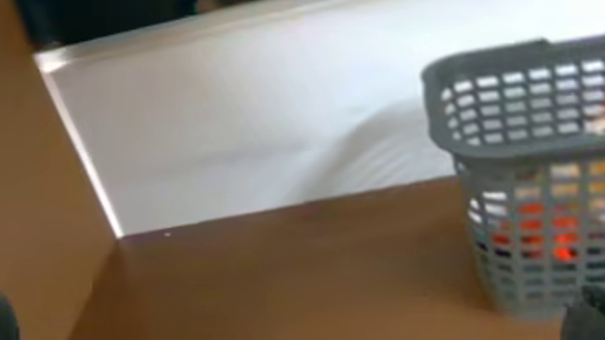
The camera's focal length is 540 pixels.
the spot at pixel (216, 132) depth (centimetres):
97.9
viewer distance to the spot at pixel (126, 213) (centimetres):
106.4
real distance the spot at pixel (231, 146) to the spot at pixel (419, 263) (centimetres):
39.6
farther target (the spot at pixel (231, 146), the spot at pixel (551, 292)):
spot at pixel (231, 146)
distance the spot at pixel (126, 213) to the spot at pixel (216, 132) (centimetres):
25.9
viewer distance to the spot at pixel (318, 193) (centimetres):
103.7
